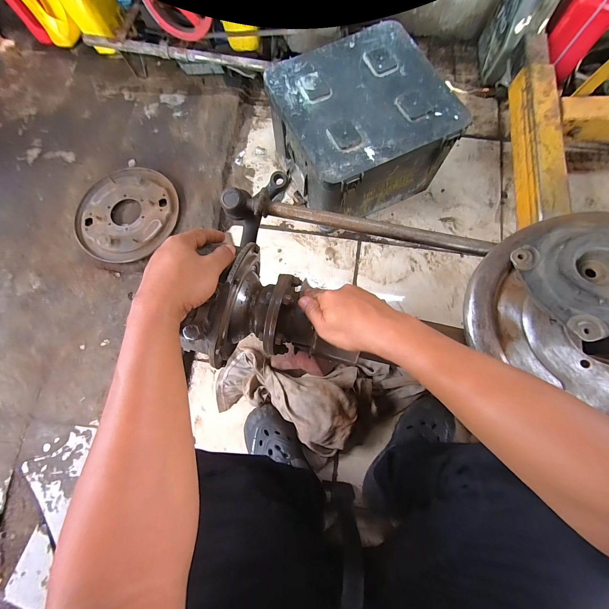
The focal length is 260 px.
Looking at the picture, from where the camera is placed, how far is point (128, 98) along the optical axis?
0.835 m

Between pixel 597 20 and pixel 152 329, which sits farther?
pixel 597 20

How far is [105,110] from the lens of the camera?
0.824 m

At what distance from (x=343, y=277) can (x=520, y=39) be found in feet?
2.558

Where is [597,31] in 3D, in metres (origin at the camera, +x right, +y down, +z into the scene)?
(0.725, -0.677, 0.651)

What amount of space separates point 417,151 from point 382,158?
0.090m

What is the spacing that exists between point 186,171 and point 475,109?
913 millimetres

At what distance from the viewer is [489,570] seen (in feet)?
0.790

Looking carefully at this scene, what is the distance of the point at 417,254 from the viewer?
74.6cm

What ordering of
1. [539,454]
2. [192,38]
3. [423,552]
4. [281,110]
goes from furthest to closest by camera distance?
[192,38] → [281,110] → [423,552] → [539,454]

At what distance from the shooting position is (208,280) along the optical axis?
0.934 ft

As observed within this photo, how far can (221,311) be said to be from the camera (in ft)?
1.086

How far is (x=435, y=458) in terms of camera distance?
376mm

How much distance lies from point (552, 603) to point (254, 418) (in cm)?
50.0

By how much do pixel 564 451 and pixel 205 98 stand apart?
110.9 centimetres

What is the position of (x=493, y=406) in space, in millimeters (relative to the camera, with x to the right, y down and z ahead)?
(154, 83, 215)

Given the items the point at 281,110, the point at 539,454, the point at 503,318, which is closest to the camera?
the point at 539,454

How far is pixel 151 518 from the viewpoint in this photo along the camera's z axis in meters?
0.189

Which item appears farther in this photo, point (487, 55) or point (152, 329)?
point (487, 55)

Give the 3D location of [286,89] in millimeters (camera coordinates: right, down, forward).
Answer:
(-42, -493, 602)

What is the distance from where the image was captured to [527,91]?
2.119 ft

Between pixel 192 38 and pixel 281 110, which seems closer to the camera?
pixel 281 110

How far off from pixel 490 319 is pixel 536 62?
30.20 inches
